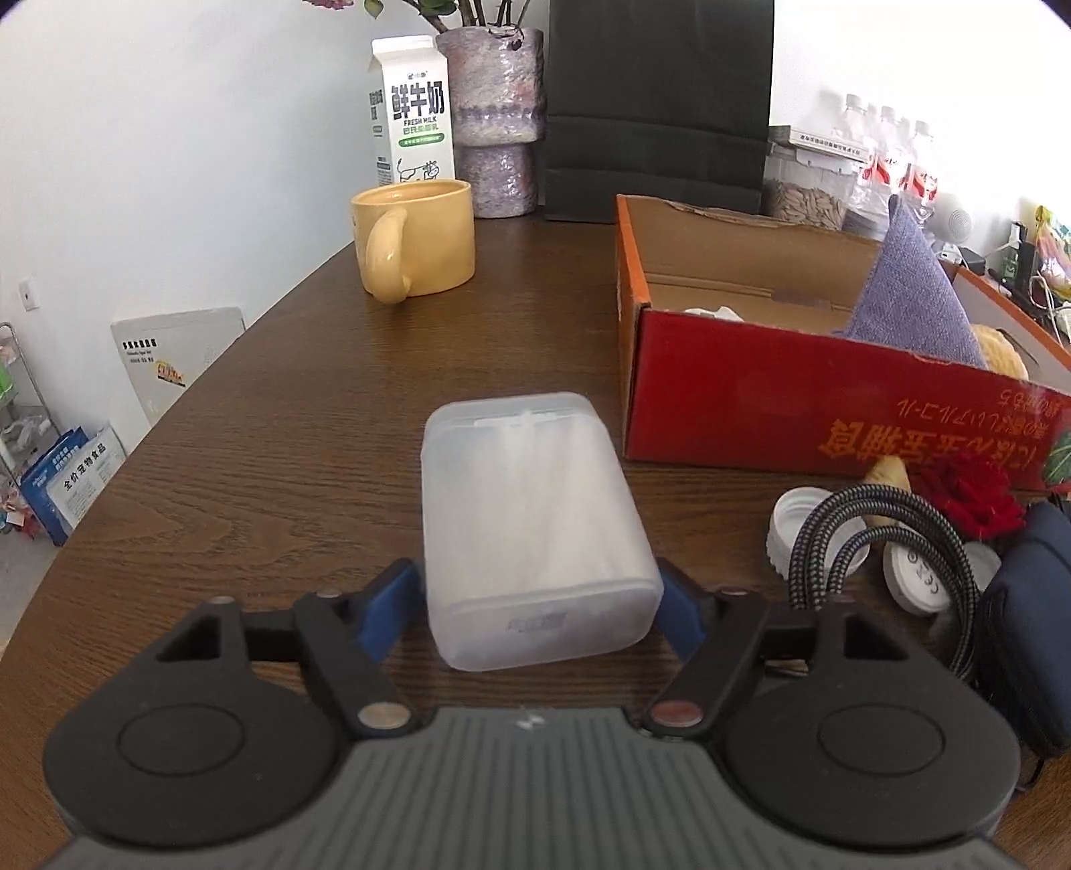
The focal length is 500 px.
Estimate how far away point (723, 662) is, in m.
0.072
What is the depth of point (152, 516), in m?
0.186
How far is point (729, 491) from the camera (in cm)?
19.7
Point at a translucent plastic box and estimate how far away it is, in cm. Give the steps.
Pixel: (529, 529)
Edges: (423, 541), (640, 520)
Size in pixels = sqrt((640 - 423)**2 + (541 - 520)**2) = 218 px
Physical size ~ 5.8 cm
Distance from the camera = focal length * physical size / size in pixels = 500 * 5.8 / 218 = 13.3 cm
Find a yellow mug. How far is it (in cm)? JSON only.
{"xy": [416, 235], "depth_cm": 32.5}
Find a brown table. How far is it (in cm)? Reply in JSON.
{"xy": [302, 469], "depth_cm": 21.2}
